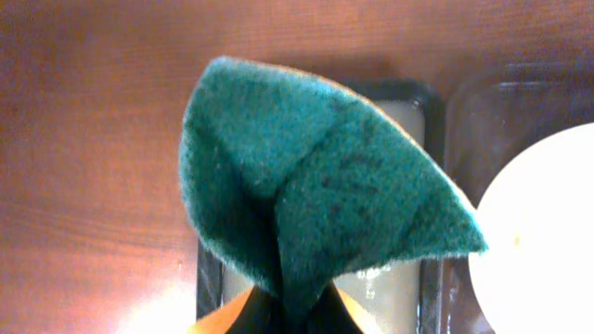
Q1. What's the spatial distance between pixel [55, 74] and pixel [146, 283]? Measure in cm. Tell me briefly.
A1. Close to 26.5 cm.

Q2. Distance, pixel [50, 156] to pixel [37, 256]? Measure in cm. Tell me briefly.
A2. Roughly 11.6 cm.

Q3. Please report the distance between the lens and pixel [174, 282]. Measure in cm. Tell me briefly.
A3. Roughly 30.1 cm.

Q4. depth from camera for pixel [55, 74]
Measure in cm. Answer in a sentence.
A4. It's about 34.9 cm away.

Q5. Depth of pixel [456, 276] from the viewer? Measure in cm. Tell me briefly.
A5. Around 24.2 cm.

Q6. What's the camera depth reading for pixel [334, 312]? Measure in cm. Answer in a sentence.
A6. I'd say 6.3 cm.

Q7. Tell me how far into the scene pixel [50, 156] sits, measured from the camera. Measure in cm. Tell me briefly.
A7. About 34.5 cm.

Q8. Measure the straight-line distance from pixel [174, 282] to pixel [456, 276]. Measure in cm. Tell me briefly.
A8. approx 26.0 cm

